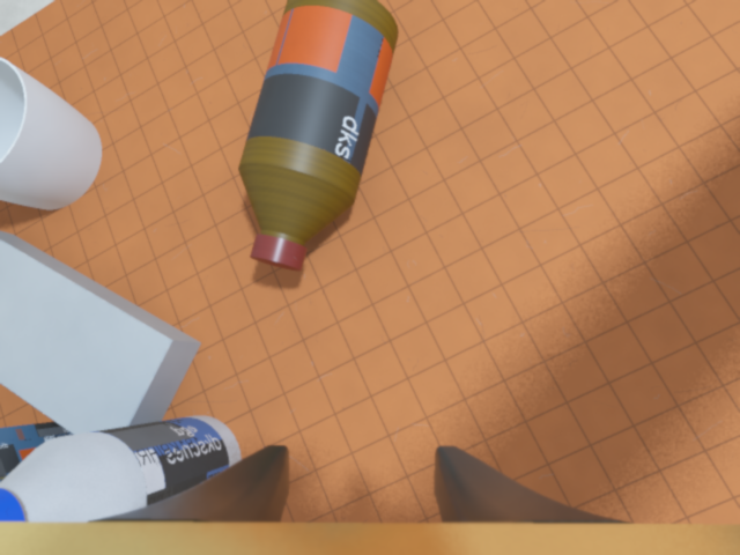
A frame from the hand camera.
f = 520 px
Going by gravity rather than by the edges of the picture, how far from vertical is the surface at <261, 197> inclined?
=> 49 degrees
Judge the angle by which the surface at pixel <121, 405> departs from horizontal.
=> 0 degrees
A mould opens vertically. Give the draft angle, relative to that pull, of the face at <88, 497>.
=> 28 degrees
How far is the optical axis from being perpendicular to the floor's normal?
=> 74 degrees
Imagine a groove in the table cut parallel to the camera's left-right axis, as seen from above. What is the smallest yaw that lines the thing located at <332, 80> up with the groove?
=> 75 degrees
